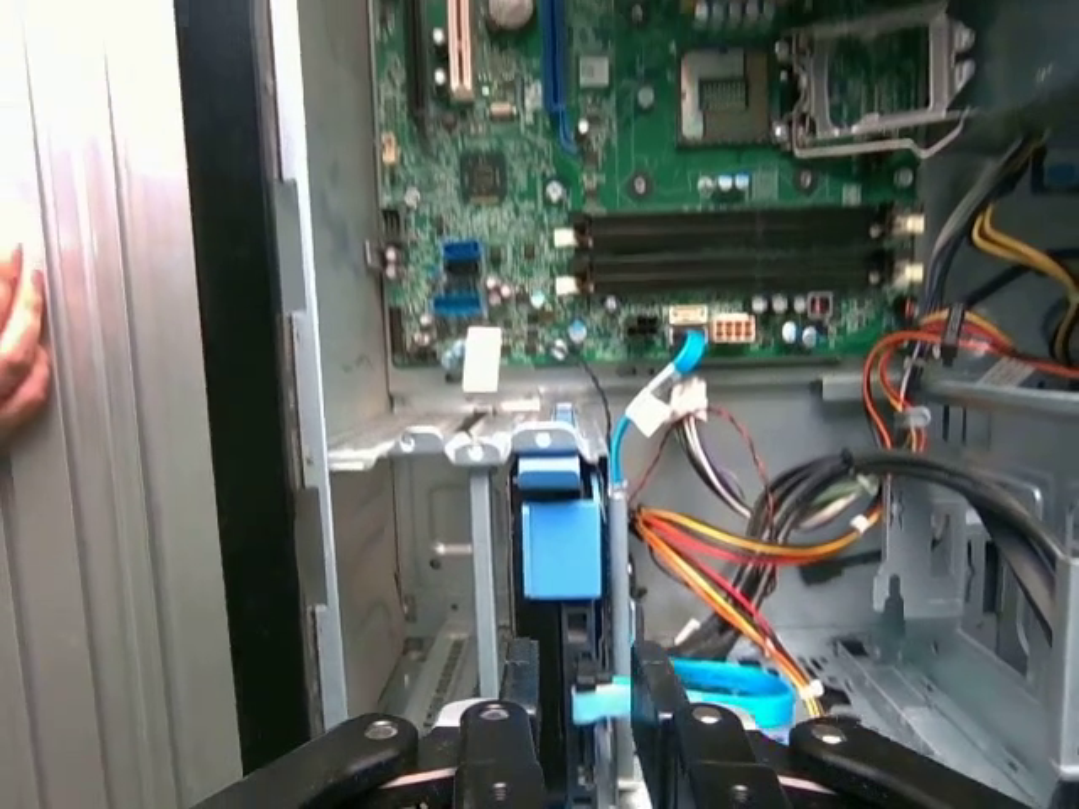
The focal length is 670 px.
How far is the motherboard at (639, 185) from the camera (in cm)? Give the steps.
Physical span ≈ 24.3 cm
Endpoints: (380, 185), (914, 185)
Span in the image = 914 − 380 = 534 px
Depth = focal length × physical span ÷ span in the image = 670 × 24.3 ÷ 534 = 30.5 cm
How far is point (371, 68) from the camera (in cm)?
30.2
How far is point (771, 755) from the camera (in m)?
0.11
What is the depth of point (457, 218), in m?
0.31
